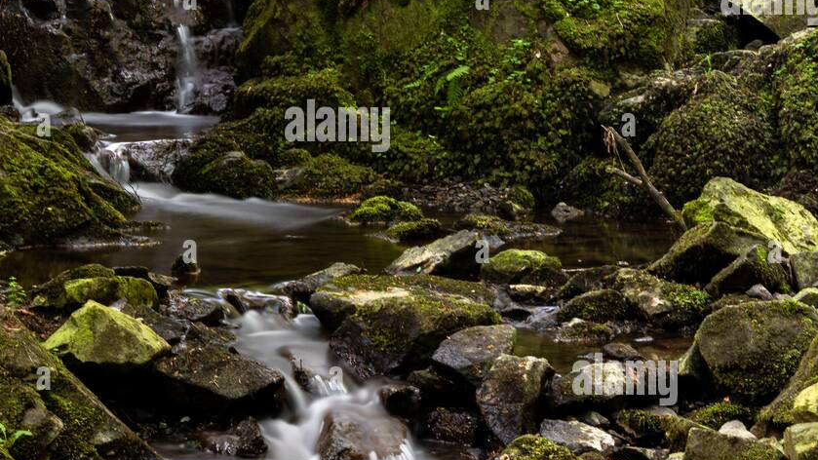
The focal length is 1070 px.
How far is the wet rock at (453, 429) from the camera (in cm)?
639.8
